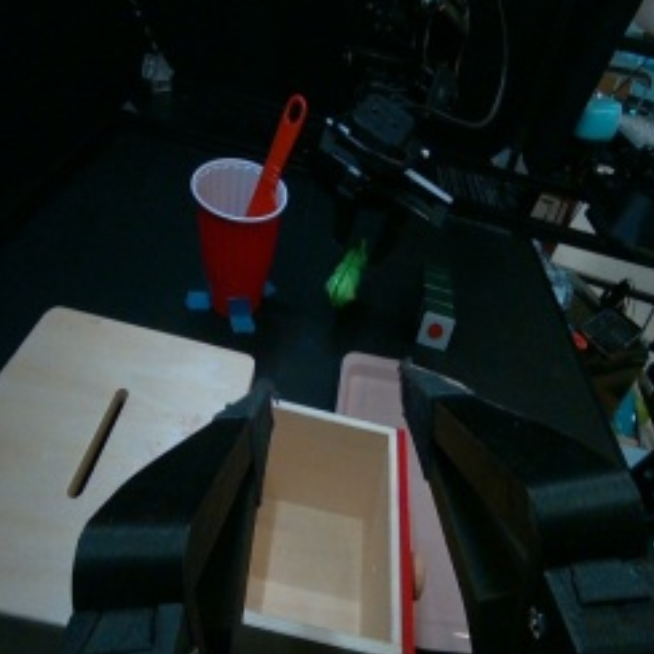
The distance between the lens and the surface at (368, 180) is 0.406 m.
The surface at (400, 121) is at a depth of 0.410 m.
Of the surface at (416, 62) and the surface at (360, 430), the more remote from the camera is the surface at (416, 62).
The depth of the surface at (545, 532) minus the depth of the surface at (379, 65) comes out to -0.380 m.
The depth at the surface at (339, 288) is 0.496 m.
